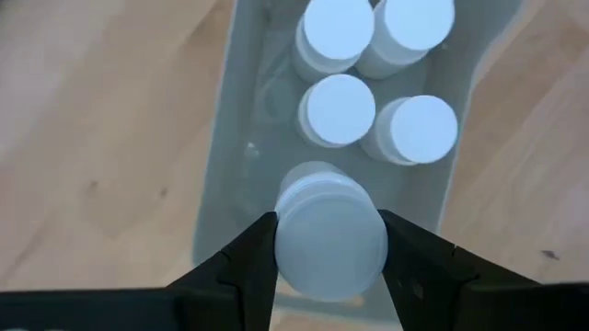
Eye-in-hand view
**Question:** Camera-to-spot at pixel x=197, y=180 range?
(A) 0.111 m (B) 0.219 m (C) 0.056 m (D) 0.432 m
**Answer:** B

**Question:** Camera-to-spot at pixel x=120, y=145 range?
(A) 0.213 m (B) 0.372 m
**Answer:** A

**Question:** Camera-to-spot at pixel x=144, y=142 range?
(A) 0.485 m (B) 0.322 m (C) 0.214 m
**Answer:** C

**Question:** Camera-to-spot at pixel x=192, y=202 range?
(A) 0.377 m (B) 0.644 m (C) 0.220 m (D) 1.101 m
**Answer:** C

